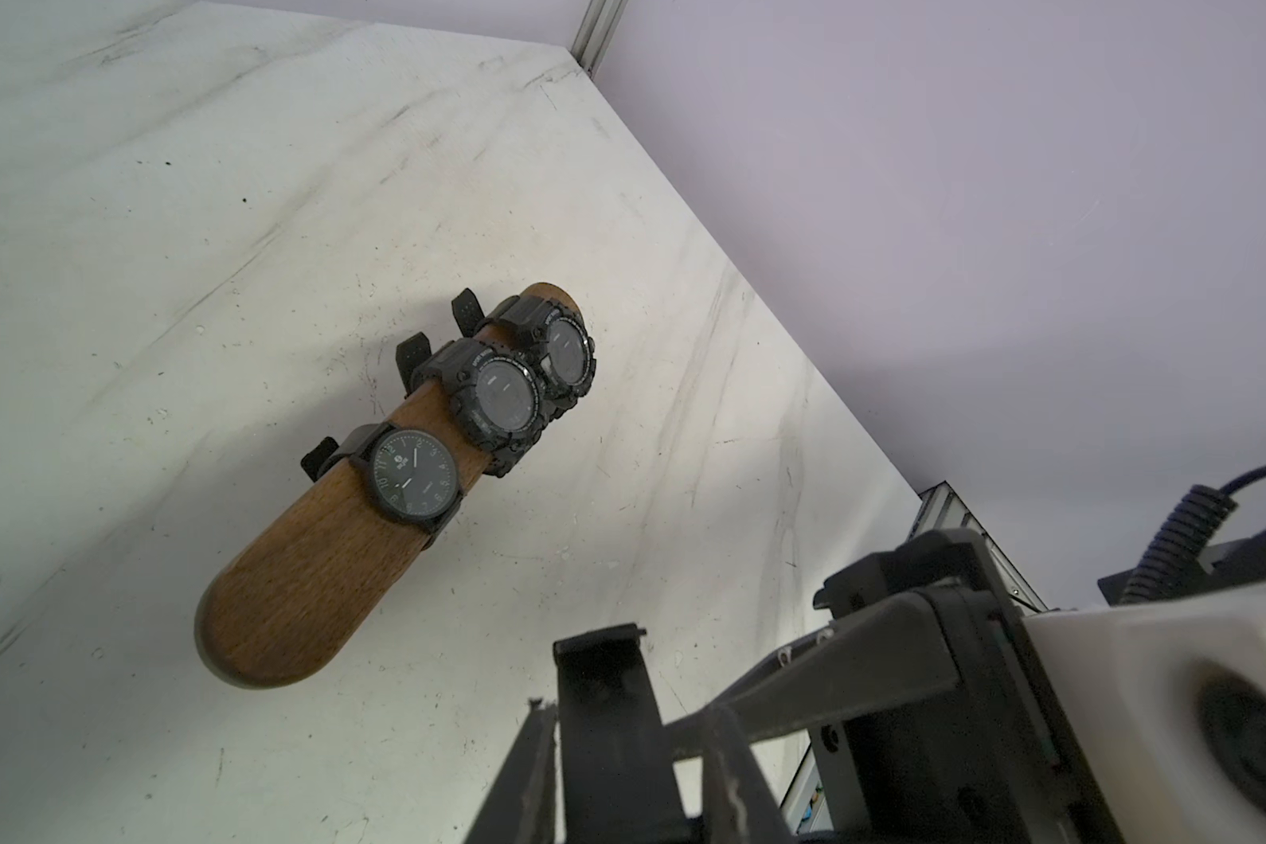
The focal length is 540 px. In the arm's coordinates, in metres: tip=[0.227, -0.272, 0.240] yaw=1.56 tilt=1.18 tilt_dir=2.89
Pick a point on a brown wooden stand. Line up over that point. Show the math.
Brown wooden stand: pixel (292, 596)
Going straight down, the gripper lands at: (633, 739)
Gap right in the image: about -0.067 m
Gap up in the image: about 0.059 m
Image right, in the arm's axes = (cos(yaw), sin(yaw)) = (cos(1.56), sin(1.56)) = (0.011, 1.000)
Image up, in the arm's axes = (-sin(yaw), cos(yaw)) = (-1.000, 0.011)
Move = gap right * image right + gap up * image up = -0.067 * (0.011, 1.000) + 0.059 * (-1.000, 0.011) = (-0.060, -0.066) m
Goal = tip + move = (0.227, -0.272) + (-0.060, -0.066) = (0.167, -0.338) m
Length of the move = sqrt((-0.060)^2 + (-0.066)^2) = 0.089 m
Already lined up (within 0.02 m)? 0.089 >= 0.02, so no
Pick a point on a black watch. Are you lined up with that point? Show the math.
Black watch: pixel (409, 470)
Going straight down, the gripper lands at: (633, 739)
Gap right in the image: about -0.040 m
Gap up in the image: about 0.115 m
Image right, in the arm's axes = (cos(yaw), sin(yaw)) = (cos(1.56), sin(1.56)) = (0.011, 1.000)
Image up, in the arm's axes = (-sin(yaw), cos(yaw)) = (-1.000, 0.011)
Move = gap right * image right + gap up * image up = -0.040 * (0.011, 1.000) + 0.115 * (-1.000, 0.011) = (-0.115, -0.039) m
Goal = tip + move = (0.227, -0.272) + (-0.115, -0.039) = (0.112, -0.311) m
Length of the move = sqrt((-0.115)^2 + (-0.039)^2) = 0.121 m
Lined up (within 0.02 m)? 0.121 >= 0.02, so no
